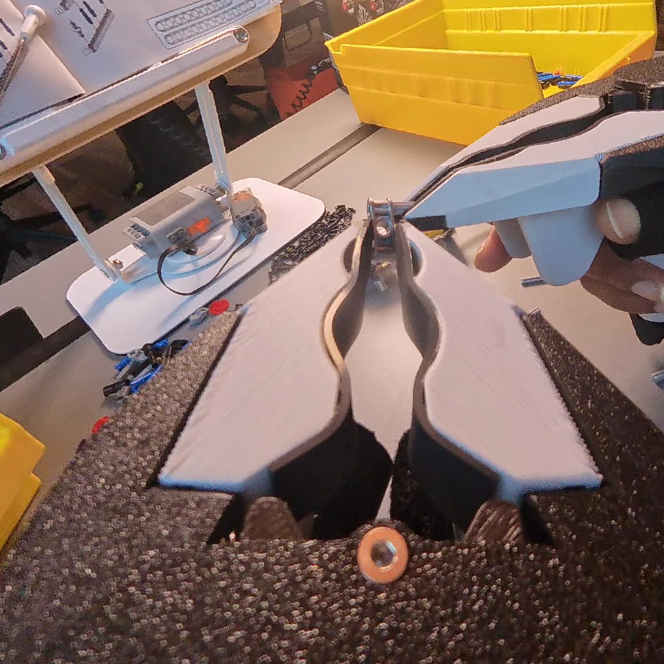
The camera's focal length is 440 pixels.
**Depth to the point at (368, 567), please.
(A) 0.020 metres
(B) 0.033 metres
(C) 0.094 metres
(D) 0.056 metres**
(D) 0.056 metres

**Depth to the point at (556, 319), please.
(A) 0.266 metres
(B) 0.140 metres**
(A) 0.266 metres

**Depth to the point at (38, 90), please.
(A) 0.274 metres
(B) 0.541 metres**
(A) 0.274 metres

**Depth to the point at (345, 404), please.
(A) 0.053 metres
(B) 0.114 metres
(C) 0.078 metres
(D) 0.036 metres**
(C) 0.078 metres

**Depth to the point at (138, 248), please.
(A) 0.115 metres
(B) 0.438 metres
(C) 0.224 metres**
(B) 0.438 metres

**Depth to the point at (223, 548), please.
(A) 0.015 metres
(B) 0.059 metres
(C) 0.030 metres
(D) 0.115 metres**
(B) 0.059 metres

